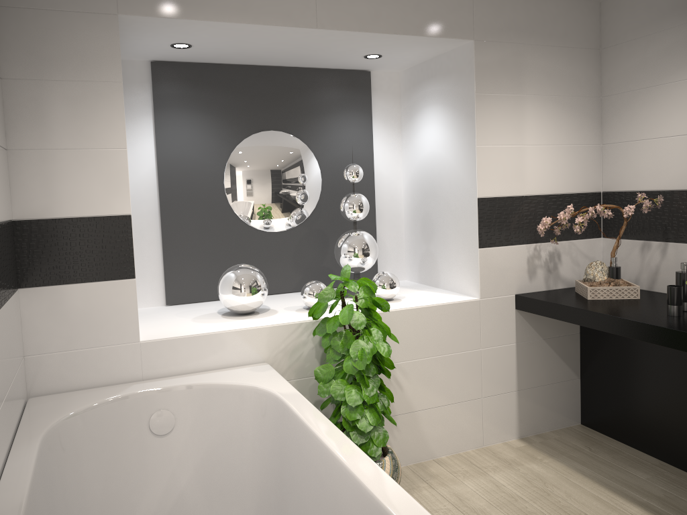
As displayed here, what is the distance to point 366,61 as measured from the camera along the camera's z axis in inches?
141

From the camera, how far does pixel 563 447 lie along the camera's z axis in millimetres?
3305

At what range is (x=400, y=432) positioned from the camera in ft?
10.3

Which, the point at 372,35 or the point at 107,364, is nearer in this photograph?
the point at 107,364

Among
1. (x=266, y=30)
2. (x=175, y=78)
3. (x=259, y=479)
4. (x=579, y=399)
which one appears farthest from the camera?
(x=579, y=399)

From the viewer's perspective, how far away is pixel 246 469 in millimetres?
2469

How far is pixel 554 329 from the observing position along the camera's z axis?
11.5 ft

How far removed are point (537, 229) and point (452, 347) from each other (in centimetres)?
81

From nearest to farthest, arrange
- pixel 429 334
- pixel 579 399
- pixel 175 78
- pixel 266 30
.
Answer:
pixel 266 30 → pixel 429 334 → pixel 175 78 → pixel 579 399

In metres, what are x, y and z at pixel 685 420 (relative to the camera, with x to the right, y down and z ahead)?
(1.70, 0.91, 2.96)

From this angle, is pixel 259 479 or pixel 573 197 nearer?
pixel 259 479

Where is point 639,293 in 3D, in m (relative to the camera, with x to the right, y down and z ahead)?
(1.54, 0.29, 3.10)

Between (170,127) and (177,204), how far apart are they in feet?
1.44

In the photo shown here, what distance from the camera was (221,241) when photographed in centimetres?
354

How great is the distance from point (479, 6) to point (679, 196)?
57.2 inches

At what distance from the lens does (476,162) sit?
3.23m

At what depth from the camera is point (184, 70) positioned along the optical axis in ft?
11.2

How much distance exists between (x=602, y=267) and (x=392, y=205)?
1370mm

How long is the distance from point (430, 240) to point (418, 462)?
1.31 meters

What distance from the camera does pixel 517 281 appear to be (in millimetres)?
3374

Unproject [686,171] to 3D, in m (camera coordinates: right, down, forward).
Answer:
(1.77, -0.34, 3.06)

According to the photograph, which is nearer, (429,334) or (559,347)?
(429,334)

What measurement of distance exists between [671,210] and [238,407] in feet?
7.99
